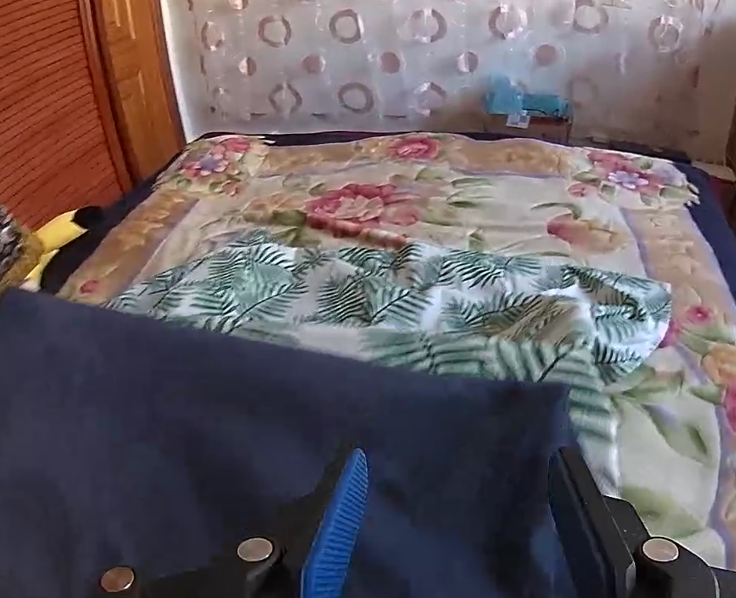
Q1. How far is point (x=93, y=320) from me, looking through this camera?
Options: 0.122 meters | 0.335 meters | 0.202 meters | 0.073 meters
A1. 0.335 meters

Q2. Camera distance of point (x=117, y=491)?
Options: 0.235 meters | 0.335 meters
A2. 0.235 meters

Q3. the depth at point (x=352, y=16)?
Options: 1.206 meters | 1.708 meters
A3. 1.708 meters

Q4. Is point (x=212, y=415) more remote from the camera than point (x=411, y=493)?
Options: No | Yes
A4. Yes

